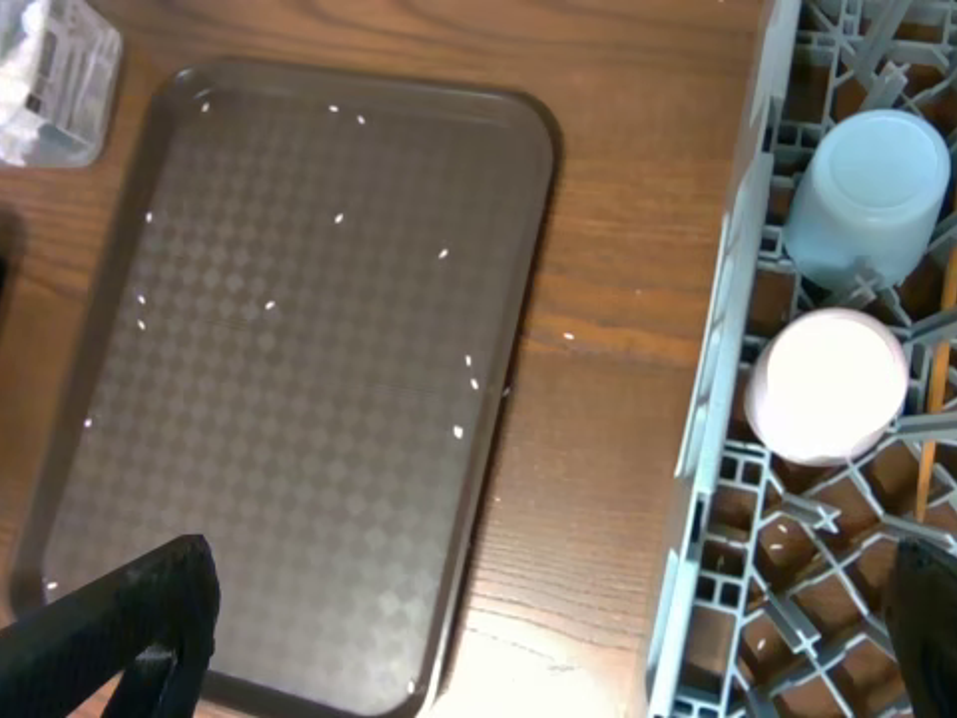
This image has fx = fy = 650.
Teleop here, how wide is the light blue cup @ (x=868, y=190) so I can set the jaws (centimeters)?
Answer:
6.1 centimeters
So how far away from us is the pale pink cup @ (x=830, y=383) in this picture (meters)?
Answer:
0.274 meters
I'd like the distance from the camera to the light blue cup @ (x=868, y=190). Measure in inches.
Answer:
11.1 inches
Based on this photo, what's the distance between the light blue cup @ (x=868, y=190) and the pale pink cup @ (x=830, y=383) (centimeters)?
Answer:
8.7 centimeters
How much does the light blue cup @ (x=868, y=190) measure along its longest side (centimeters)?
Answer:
9.3 centimeters
